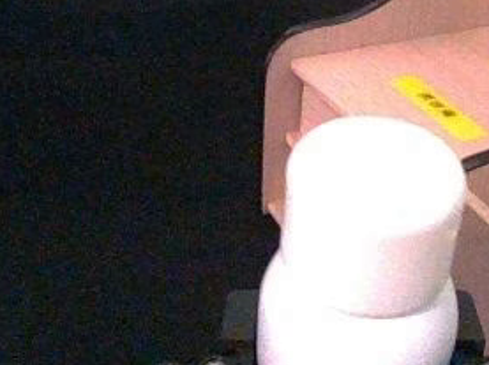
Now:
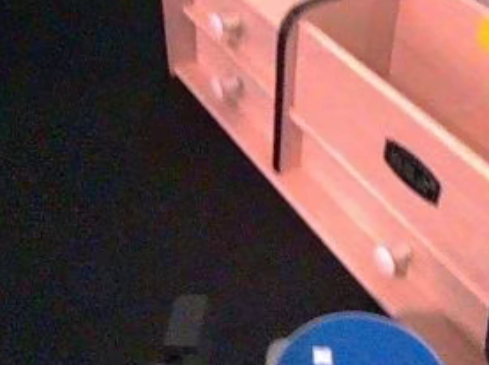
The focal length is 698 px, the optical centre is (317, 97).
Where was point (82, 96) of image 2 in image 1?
[156, 231]
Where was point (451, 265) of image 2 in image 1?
out of view
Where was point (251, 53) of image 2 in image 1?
hidden
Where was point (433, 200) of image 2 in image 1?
out of view
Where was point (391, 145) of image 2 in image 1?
out of view
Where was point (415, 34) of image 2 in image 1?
out of view
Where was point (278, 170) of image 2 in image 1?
hidden
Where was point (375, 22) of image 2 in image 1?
out of view
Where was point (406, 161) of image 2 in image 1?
out of view
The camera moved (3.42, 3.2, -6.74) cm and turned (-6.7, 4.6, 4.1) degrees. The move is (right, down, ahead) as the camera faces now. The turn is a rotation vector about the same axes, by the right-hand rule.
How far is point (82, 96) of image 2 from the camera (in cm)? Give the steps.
Match in image 1: (156, 231)
Lens distortion: small
Corrected for the turn = (156, 231) rotated by (6.7, -4.6, -4.1) degrees = (106, 163)
Disparity in y = 163 - 96 = 67 px
Pixels from centre = 163 - 97 = 66 px
Depth = (focal length * move down - pixels from centre * move ahead) / disparity = (698 * 3.2 - 66 * (-6.74)) / 67 = (2233.6 - (-444.84)) / 67 = 2678.44 / 67 = 40.0 cm
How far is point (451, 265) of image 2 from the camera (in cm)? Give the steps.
Match in image 1: out of view, so can't triangulate
Depth by eye: about 24.9 cm
